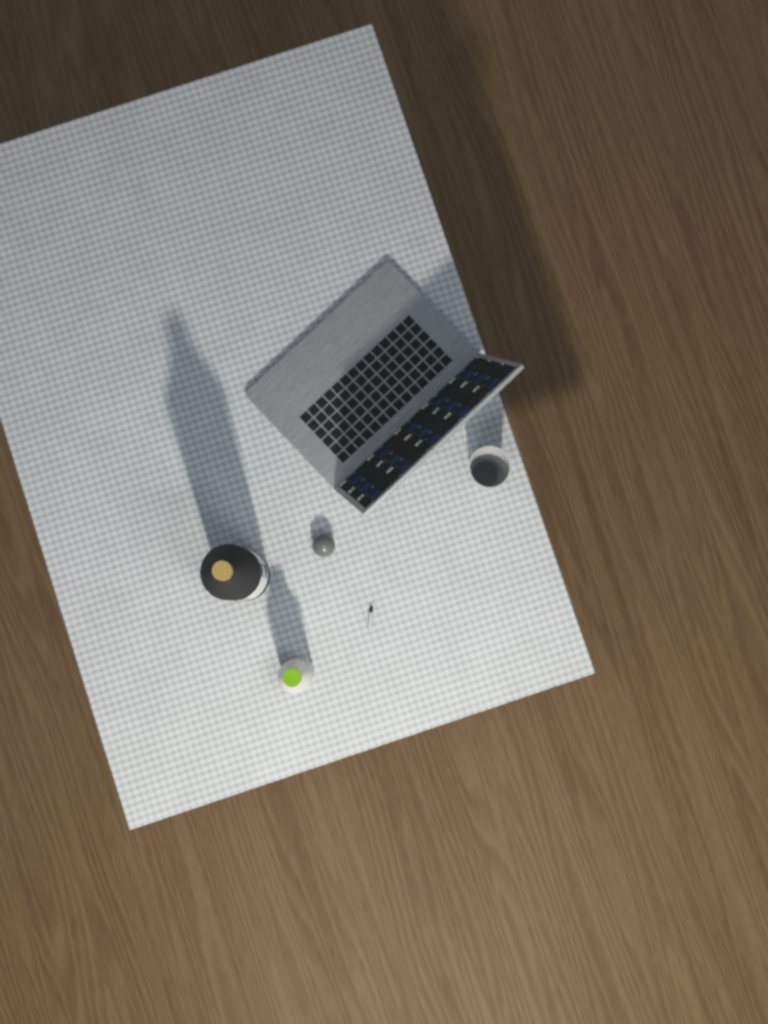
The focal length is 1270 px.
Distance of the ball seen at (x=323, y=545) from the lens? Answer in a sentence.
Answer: The estimated depth of the ball seen at (x=323, y=545) from the camera is 2.17 m.
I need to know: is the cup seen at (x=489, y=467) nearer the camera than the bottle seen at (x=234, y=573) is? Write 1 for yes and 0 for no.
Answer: 0
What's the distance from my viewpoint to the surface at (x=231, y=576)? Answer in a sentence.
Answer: In camera coordinates, the surface at (x=231, y=576) has a depth of 1.91 m.
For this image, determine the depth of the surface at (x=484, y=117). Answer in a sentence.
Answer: The distance between the lens and the surface at (x=484, y=117) is 2.96 m.
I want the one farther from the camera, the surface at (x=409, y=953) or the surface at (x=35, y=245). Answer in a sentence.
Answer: Given the surface at (x=409, y=953) and the surface at (x=35, y=245), the farther one from the lens is the surface at (x=409, y=953).
